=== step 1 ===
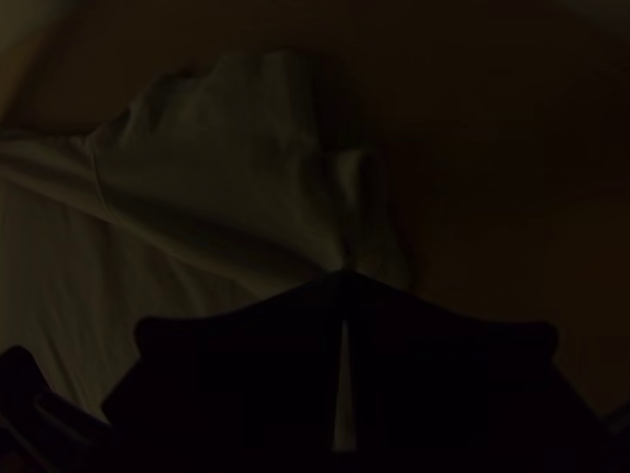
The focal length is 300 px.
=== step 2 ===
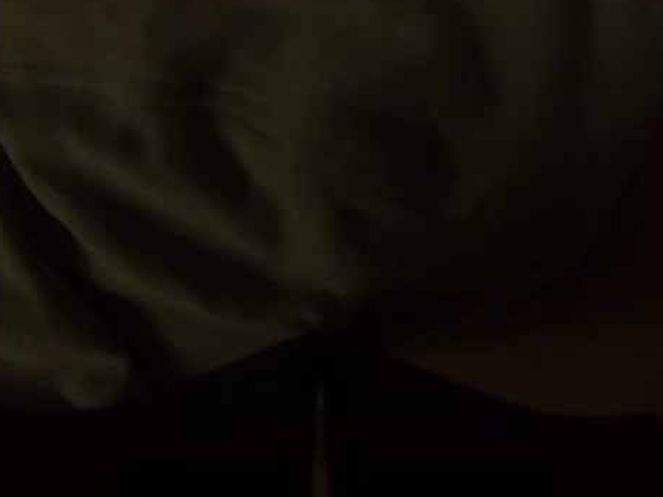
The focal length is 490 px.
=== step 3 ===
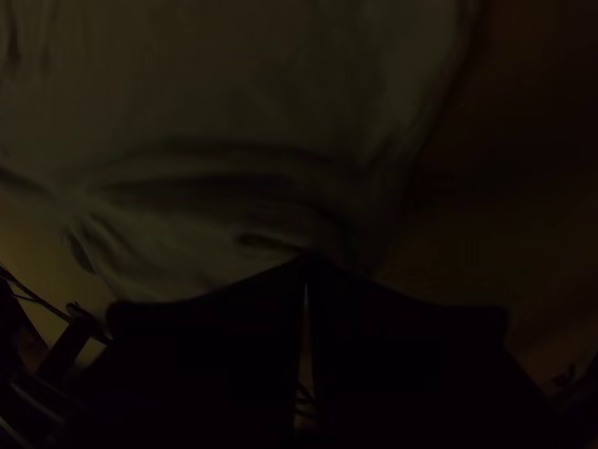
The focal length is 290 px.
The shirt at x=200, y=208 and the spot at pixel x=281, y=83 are 2.5 in apart.
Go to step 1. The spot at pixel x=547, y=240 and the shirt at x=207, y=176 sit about 8.6 in from each other.
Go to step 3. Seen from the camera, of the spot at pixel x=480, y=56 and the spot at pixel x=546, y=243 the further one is the spot at pixel x=546, y=243.
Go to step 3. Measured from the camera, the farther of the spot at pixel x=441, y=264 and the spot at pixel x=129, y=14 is the spot at pixel x=441, y=264.
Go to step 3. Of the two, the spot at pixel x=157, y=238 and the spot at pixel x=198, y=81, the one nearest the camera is the spot at pixel x=198, y=81.
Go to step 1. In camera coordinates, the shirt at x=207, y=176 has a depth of 6.3 in.
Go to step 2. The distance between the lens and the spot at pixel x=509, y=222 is 3.2 in.
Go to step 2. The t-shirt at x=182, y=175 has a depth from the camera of 3.2 in.
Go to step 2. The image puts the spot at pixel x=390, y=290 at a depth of 3.6 in.
